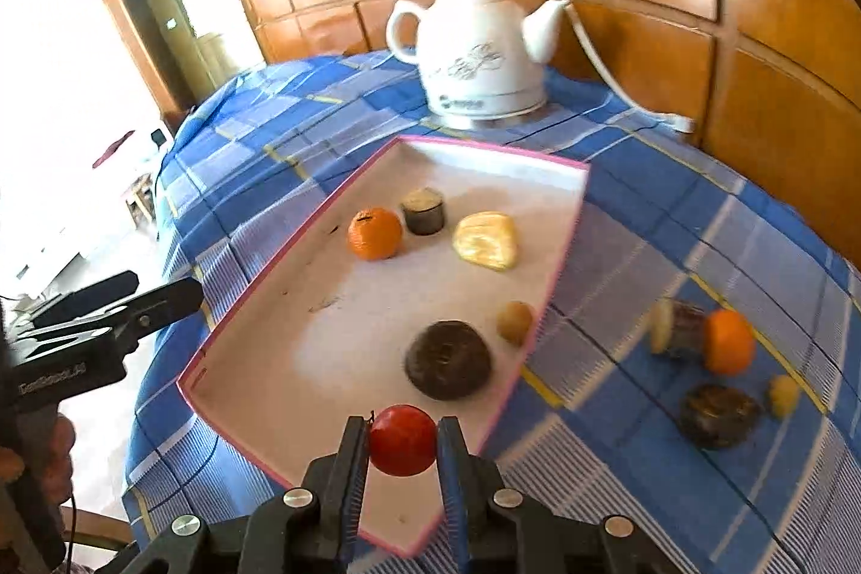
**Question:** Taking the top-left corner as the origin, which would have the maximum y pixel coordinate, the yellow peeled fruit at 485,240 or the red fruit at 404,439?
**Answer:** the red fruit

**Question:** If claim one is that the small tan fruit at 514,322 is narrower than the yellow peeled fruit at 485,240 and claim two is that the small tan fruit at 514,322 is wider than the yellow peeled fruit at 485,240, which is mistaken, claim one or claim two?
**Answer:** claim two

